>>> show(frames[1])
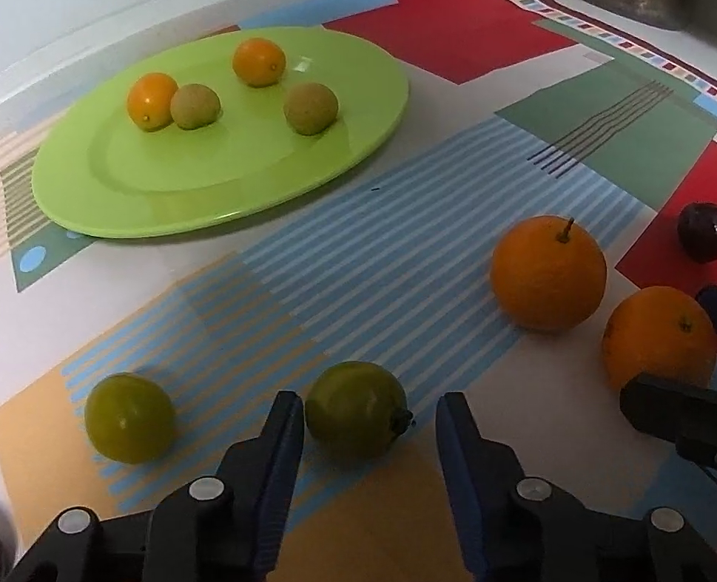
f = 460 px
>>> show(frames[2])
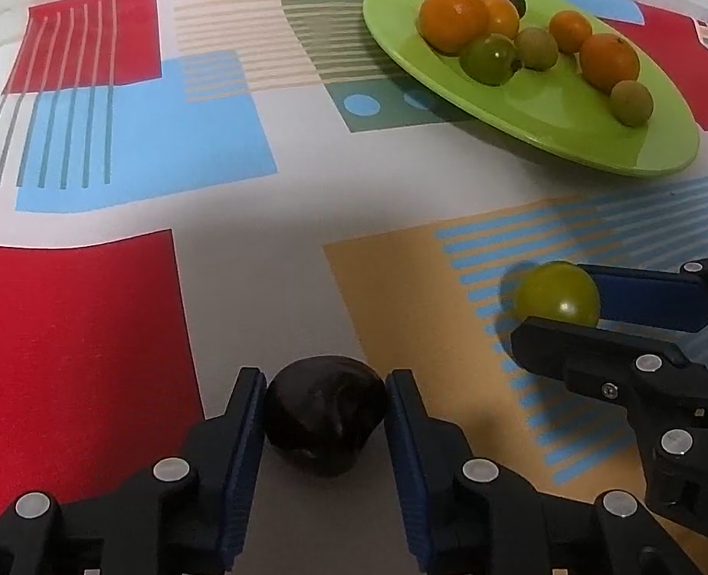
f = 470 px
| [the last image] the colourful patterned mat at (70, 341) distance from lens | 12.4cm |
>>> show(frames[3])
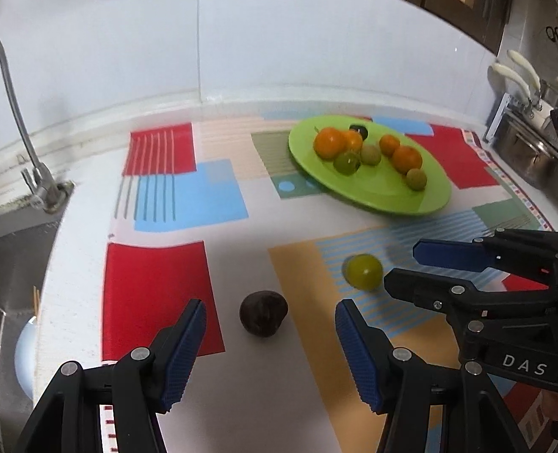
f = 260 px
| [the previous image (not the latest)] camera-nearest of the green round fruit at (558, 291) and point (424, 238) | the green round fruit at (558, 291) |
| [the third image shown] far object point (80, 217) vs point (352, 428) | point (80, 217) |
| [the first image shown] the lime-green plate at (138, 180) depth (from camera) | 20.6cm |
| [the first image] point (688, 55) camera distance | 34.8cm |
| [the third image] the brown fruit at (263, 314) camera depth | 14.8cm |
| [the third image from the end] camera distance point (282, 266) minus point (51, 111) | -8.0cm |
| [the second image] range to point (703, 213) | 20.7cm |
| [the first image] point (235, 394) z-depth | 14.0cm |
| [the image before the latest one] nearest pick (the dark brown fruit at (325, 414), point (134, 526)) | point (134, 526) |
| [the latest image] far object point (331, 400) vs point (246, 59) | point (246, 59) |
